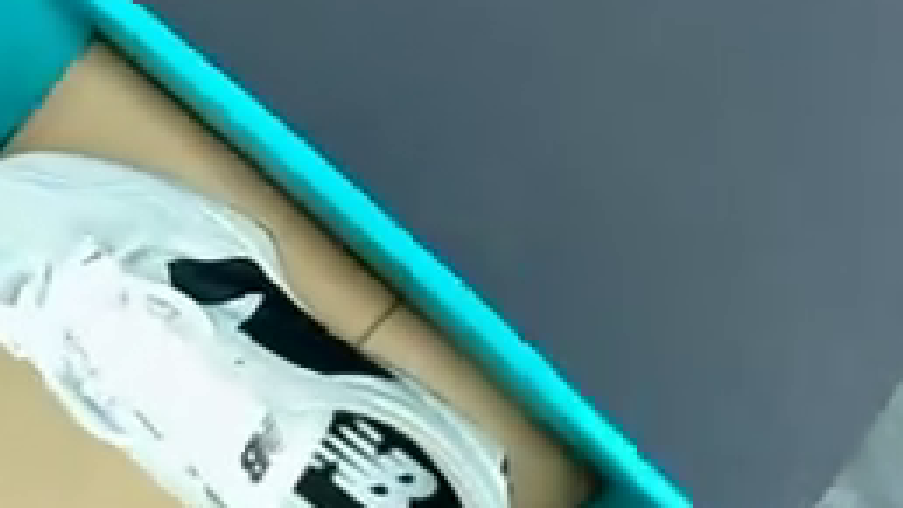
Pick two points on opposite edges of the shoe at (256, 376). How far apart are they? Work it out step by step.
Physical span ≈ 8.5 cm
Opposite edges: (169, 487), (306, 314)
Span in the image = √((306 - 169)² + (487 - 314)²) = 221 px
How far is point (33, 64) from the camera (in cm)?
29.9
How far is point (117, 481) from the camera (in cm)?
35.5
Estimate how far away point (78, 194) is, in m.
0.286
